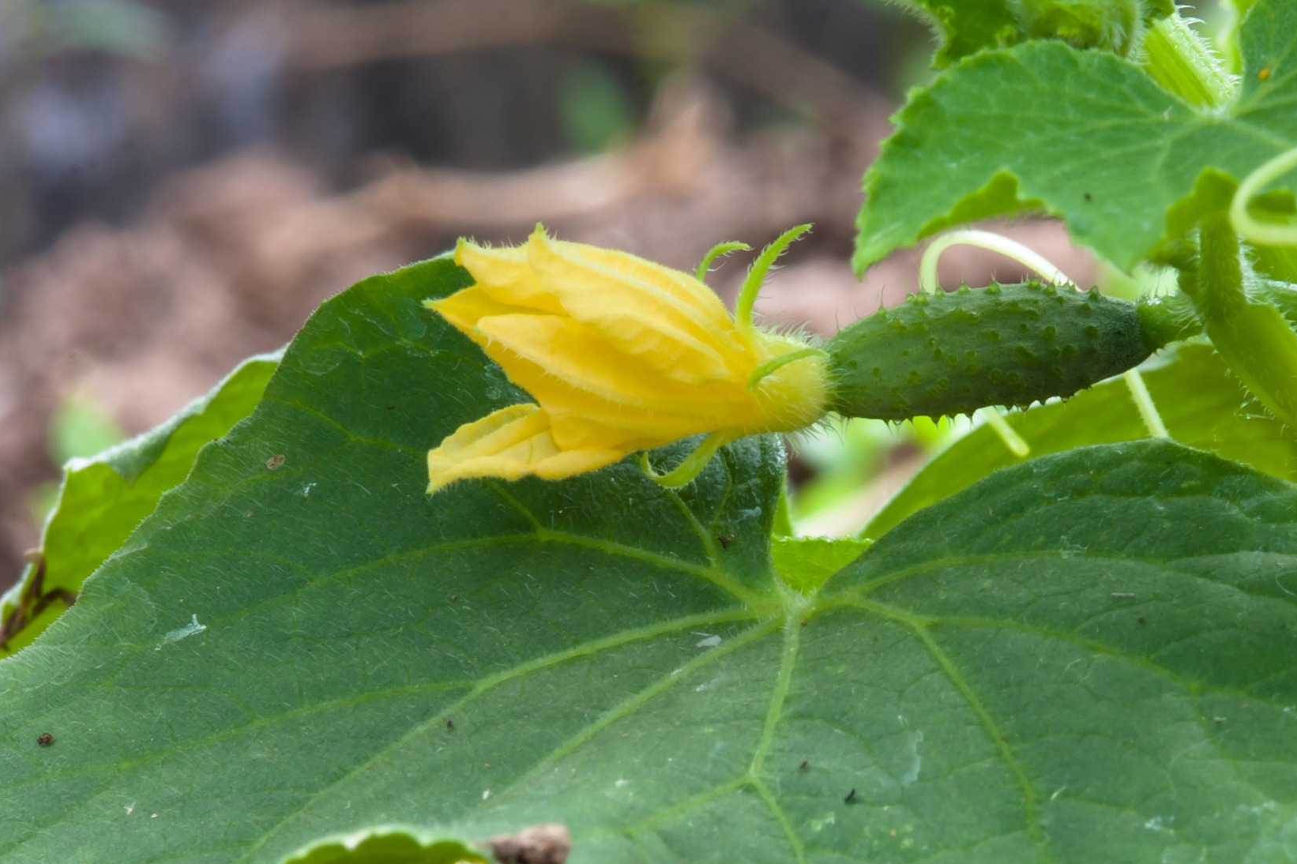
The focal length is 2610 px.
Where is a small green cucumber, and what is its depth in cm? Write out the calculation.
Location: (986, 351)
Edge pixels: (828, 371), (1173, 327)
Apparent span = sqrt((1173 - 828)**2 + (371 - 327)**2) = 348 px
Physical span ~ 3.5 cm
Distance from the camera = focal length * physical span / apparent span = 2610 * 3.5 / 348 = 26.2 cm
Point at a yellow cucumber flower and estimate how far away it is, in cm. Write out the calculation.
Location: (618, 361)
Edge pixels: (432, 306), (825, 361)
Apparent span = sqrt((825 - 432)**2 + (361 - 306)**2) = 397 px
Physical span ~ 3.9 cm
Distance from the camera = focal length * physical span / apparent span = 2610 * 3.9 / 397 = 25.6 cm
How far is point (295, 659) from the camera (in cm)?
26.6
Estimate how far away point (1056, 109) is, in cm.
23.9
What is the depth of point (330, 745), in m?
0.260
